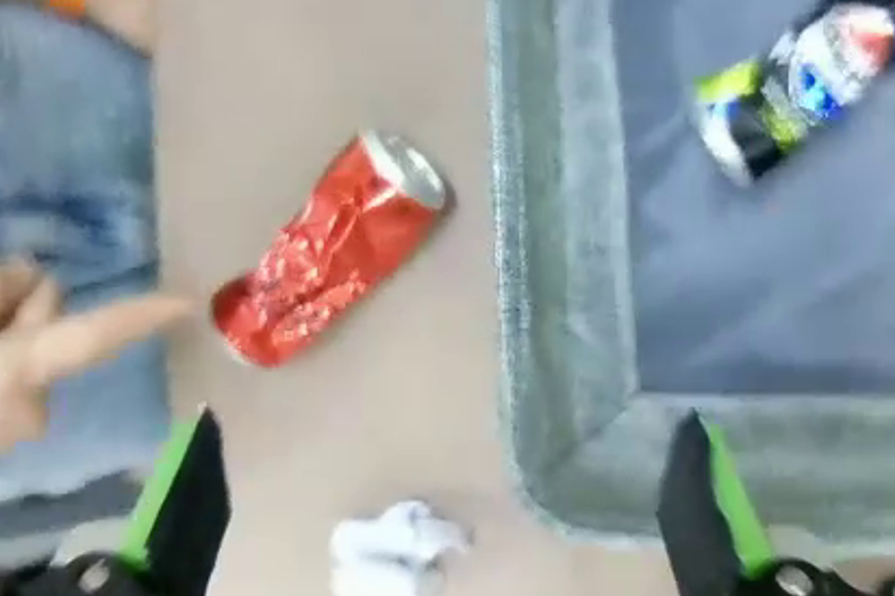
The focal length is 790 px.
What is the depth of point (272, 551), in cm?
44.0
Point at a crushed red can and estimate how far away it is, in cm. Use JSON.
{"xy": [381, 199], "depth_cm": 34.8}
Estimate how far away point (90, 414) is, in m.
0.507
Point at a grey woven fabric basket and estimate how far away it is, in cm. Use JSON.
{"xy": [872, 309], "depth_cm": 28.7}
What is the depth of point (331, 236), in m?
0.359
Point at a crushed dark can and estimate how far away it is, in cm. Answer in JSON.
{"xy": [887, 9], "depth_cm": 24.2}
